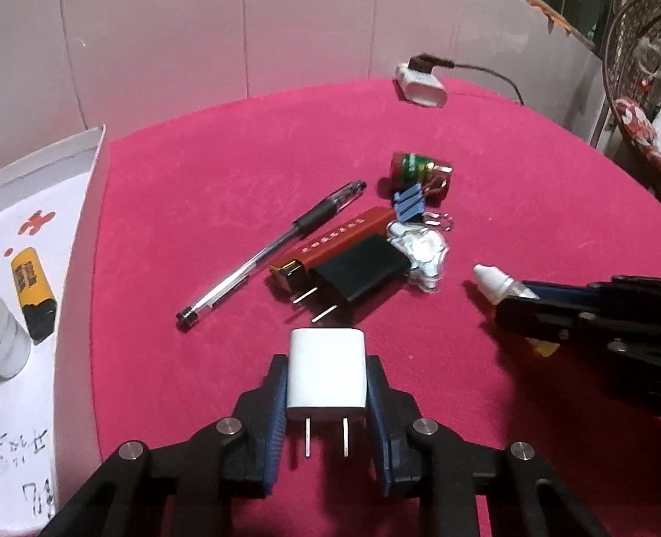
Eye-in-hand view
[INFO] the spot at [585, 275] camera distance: 0.180 m
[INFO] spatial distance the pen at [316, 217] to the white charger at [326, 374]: 0.105 m
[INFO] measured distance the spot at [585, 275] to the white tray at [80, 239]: 0.315 m
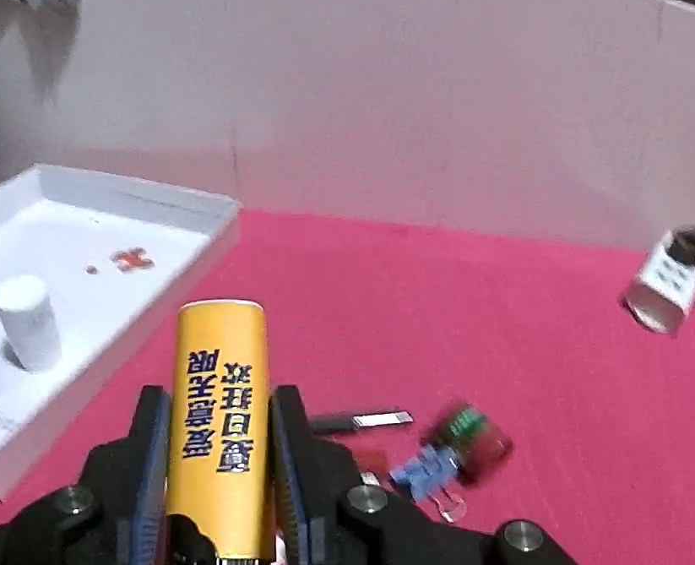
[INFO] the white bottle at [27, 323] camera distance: 0.267 m
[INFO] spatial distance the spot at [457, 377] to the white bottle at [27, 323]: 0.270 m
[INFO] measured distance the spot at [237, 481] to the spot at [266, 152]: 0.398 m
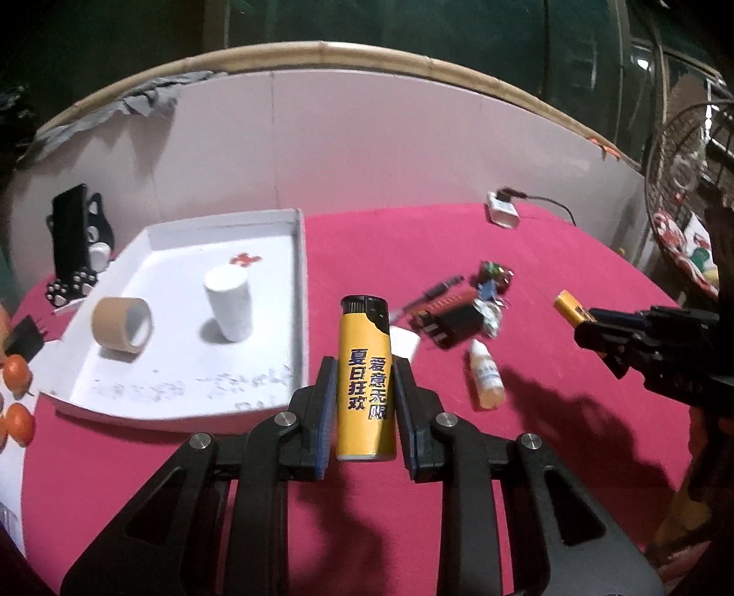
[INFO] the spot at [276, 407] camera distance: 0.143 m
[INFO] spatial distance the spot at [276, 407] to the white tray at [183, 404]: 0.094 m
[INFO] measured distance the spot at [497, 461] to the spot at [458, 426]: 0.017 m
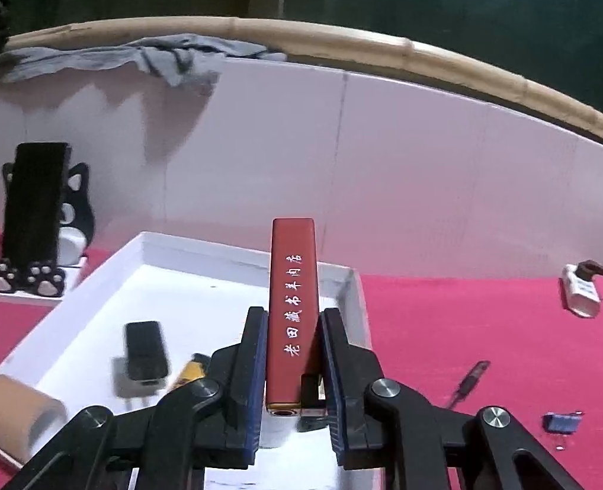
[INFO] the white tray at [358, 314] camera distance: 0.330 m
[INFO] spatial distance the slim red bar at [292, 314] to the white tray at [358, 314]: 0.226 m
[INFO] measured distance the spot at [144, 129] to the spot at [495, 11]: 0.684 m
